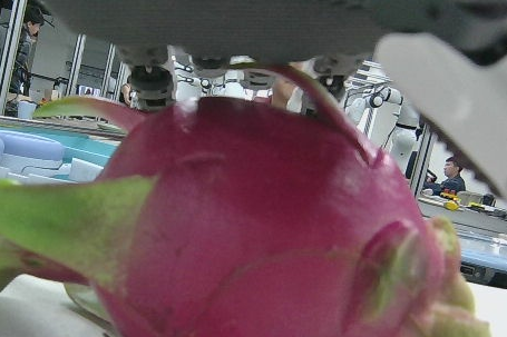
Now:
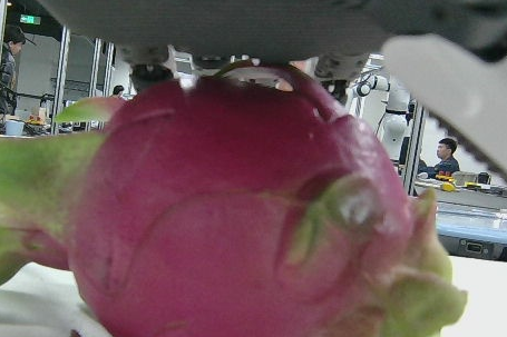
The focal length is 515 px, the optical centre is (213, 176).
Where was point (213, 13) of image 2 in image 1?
on the gripper
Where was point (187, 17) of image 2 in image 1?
on the gripper
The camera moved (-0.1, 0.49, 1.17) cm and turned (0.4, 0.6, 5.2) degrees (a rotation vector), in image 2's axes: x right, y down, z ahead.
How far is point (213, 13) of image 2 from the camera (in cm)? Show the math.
Same point in image 1: it moves with the camera, so can't triangulate
Depth by eye: about 9.7 cm
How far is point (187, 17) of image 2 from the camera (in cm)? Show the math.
Same point in image 1: it moves with the camera, so can't triangulate
Depth by eye: about 9.9 cm
